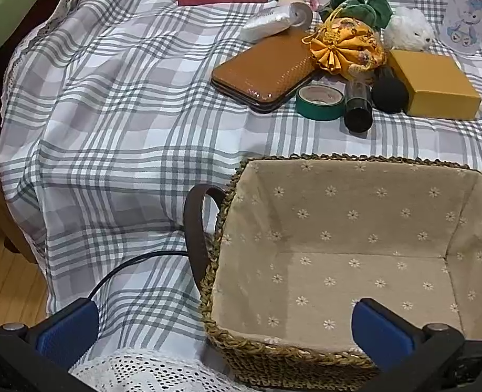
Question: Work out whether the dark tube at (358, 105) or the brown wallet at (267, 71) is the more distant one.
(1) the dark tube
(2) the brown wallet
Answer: (2)

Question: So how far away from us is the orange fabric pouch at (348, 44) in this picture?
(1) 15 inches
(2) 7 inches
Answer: (1)

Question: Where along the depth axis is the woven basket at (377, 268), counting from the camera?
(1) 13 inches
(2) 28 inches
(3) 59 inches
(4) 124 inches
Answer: (1)

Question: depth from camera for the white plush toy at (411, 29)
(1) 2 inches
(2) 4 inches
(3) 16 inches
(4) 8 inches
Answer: (3)

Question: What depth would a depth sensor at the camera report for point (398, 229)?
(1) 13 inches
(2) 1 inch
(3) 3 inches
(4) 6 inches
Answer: (1)

